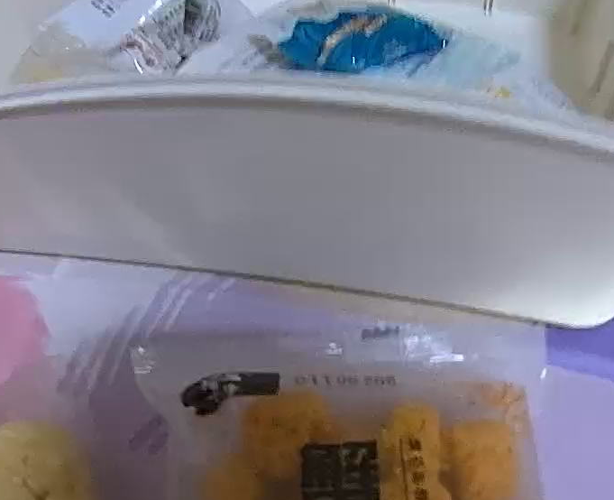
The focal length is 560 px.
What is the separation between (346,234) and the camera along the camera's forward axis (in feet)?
0.52

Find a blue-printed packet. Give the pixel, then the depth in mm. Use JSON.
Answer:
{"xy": [363, 40], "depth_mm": 213}

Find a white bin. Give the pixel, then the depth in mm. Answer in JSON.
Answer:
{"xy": [305, 202], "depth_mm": 151}

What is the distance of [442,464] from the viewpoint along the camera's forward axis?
0.10m

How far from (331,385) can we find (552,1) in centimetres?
28.8

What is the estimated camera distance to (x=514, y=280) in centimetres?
15.3

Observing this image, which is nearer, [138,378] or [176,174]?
[176,174]

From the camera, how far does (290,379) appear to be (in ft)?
0.41

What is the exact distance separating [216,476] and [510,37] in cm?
29.1

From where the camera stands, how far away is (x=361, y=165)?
13.3cm

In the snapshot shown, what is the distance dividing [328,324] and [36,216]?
0.12 m

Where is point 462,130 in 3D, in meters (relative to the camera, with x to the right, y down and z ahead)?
(0.032, -0.027, 0.115)

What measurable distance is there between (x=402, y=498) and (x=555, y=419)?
7.5cm

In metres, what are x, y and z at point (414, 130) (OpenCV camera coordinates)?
(0.023, -0.027, 0.118)

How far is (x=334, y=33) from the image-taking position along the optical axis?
0.21m

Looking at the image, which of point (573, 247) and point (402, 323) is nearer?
point (573, 247)

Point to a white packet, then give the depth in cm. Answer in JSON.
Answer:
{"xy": [151, 8], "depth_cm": 24.4}

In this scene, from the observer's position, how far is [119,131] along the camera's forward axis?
0.466 feet

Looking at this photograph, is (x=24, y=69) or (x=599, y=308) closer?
(x=599, y=308)

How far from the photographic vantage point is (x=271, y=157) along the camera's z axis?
13.8 cm
